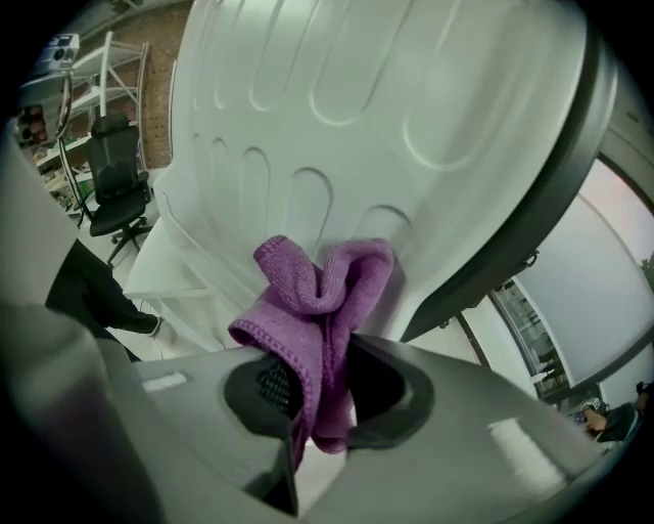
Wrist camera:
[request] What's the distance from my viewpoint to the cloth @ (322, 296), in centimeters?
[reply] 9.1 centimeters
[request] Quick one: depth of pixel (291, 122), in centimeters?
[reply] 7.9 centimeters
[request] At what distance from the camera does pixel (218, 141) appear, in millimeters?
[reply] 111 millimeters
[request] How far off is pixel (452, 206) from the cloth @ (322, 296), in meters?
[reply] 0.088 meters
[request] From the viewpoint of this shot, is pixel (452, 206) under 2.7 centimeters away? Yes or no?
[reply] no
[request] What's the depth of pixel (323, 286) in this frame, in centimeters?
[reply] 9.4 centimeters
